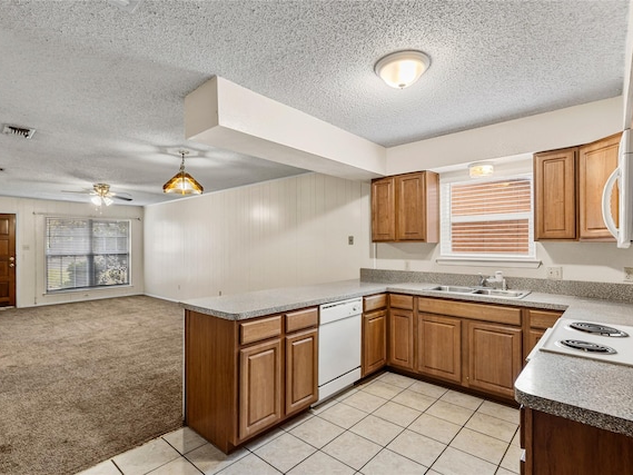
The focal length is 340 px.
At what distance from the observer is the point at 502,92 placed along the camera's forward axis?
252cm

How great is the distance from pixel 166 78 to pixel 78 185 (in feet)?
16.3

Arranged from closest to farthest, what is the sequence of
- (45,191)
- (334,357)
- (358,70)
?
(358,70)
(334,357)
(45,191)

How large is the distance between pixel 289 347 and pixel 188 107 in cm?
195

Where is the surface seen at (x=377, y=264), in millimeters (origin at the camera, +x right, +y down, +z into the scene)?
(761, 332, 4217)

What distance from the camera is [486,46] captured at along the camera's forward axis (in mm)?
1932

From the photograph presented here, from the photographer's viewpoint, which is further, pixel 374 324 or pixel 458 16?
pixel 374 324

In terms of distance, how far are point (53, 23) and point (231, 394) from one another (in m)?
2.29

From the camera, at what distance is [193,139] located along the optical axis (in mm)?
2551

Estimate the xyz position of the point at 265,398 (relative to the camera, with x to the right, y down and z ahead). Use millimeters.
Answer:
(-354, 1121, 2376)

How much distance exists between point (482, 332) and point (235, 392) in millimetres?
2050

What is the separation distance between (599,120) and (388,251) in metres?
2.29

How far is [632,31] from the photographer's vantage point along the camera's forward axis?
153 cm

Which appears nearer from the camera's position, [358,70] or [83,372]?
[358,70]

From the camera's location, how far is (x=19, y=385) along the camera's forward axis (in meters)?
3.40

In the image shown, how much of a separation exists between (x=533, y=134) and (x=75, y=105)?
3828mm

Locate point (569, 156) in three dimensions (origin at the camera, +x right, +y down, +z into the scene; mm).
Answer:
(2038, -654, 2713)

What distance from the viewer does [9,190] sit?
6.72m

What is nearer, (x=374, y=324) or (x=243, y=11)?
(x=243, y=11)

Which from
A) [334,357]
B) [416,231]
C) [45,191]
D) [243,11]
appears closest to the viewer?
[243,11]

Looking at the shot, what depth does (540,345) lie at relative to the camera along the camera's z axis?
1.48 m

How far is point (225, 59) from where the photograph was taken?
209 centimetres

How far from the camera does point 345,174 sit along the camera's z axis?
12.5 feet
